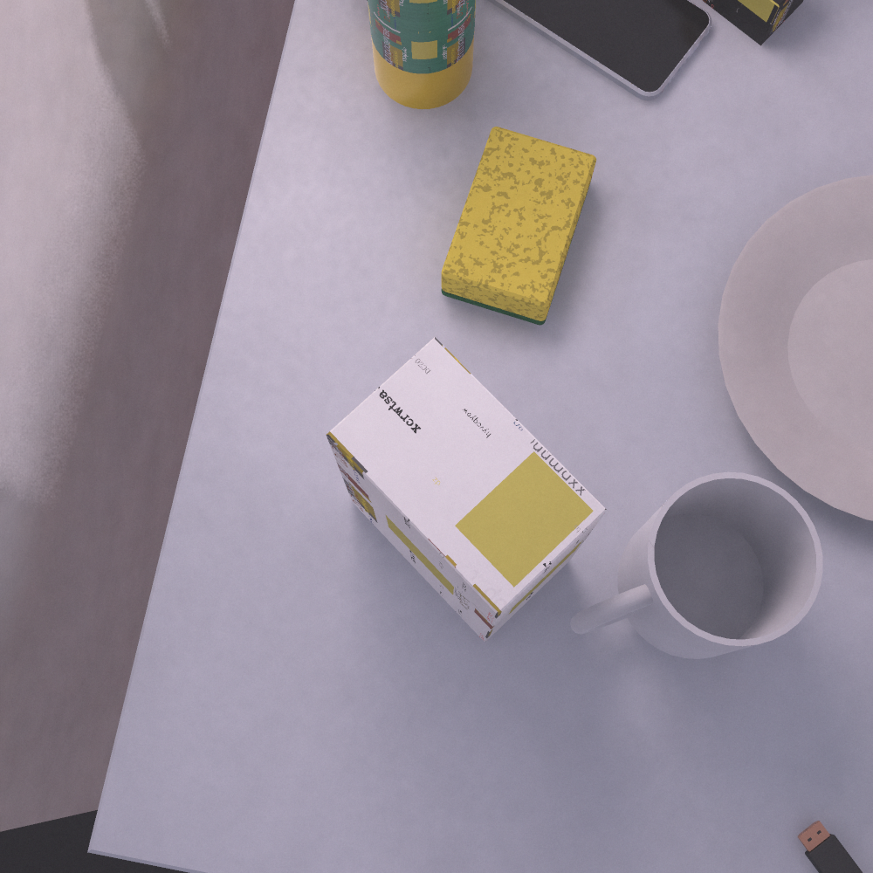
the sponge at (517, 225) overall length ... 10 centimeters
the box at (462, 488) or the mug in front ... the box
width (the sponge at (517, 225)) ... 6 centimeters
